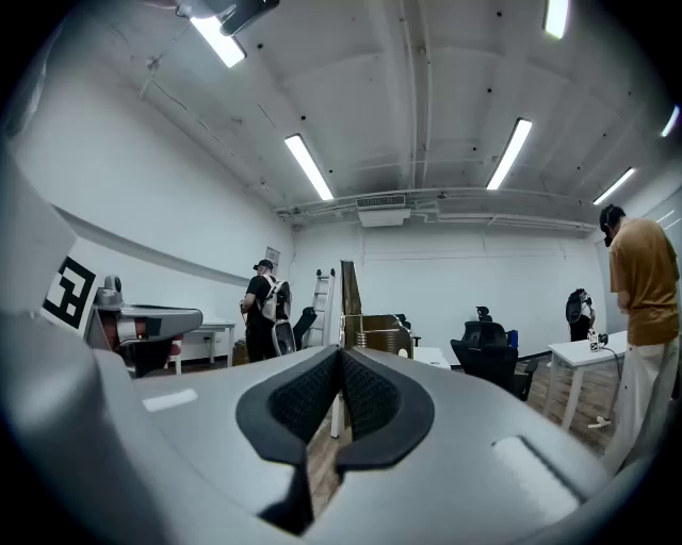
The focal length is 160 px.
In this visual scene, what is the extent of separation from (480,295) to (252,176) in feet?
28.14

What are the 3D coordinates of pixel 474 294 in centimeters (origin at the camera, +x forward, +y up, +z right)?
(451.4, -76.8, 479.7)

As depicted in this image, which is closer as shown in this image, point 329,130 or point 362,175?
point 329,130

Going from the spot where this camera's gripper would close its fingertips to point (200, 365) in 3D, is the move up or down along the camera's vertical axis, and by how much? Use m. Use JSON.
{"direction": "down", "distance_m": 2.541}

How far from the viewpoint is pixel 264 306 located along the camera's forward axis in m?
2.73

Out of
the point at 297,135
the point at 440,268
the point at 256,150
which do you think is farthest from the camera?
the point at 440,268

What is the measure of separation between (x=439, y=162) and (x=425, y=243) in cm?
284.3

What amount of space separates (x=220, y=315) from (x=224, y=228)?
2.60 meters

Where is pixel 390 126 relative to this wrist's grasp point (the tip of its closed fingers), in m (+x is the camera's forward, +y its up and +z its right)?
(3.009, 3.716, 1.399)

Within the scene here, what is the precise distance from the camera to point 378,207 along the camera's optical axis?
4.95 meters

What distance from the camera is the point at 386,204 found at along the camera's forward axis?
4.78m

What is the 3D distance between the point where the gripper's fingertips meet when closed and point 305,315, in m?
5.29

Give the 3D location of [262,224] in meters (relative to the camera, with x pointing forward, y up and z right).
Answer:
(5.606, 1.792, -2.694)

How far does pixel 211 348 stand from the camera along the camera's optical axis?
377.2 centimetres

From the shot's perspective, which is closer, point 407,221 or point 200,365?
point 200,365

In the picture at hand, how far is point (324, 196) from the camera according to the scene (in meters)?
4.38

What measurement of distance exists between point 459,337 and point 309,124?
7709mm

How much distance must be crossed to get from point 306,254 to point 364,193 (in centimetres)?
357.5

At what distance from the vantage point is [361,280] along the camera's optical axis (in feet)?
19.77

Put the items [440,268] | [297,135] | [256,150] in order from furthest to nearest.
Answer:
[440,268]
[256,150]
[297,135]

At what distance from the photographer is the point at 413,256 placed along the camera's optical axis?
5.57 m

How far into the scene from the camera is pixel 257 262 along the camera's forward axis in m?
5.41

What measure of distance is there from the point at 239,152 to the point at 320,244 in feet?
14.95

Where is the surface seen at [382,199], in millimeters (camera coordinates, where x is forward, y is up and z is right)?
(4709, 2276, 1473)

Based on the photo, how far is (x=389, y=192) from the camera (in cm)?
432.0

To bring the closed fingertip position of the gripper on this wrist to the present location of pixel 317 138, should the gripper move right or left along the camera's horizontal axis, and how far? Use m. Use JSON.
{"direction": "left", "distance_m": 0.474}

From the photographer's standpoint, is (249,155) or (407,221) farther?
(407,221)
